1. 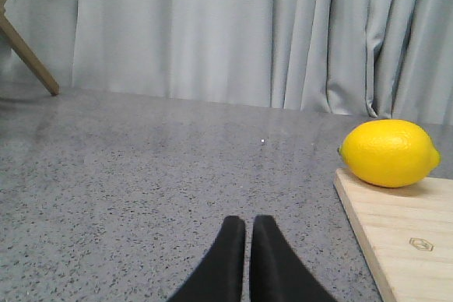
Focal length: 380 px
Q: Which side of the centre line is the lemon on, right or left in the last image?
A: right
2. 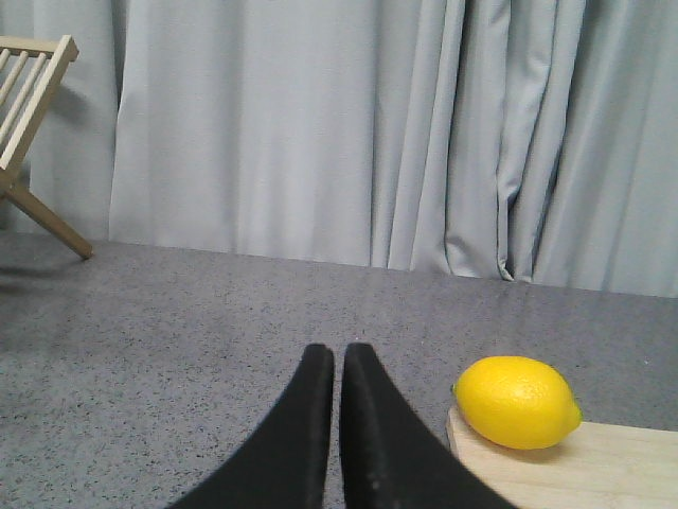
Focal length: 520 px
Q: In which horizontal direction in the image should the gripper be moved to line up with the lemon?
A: right
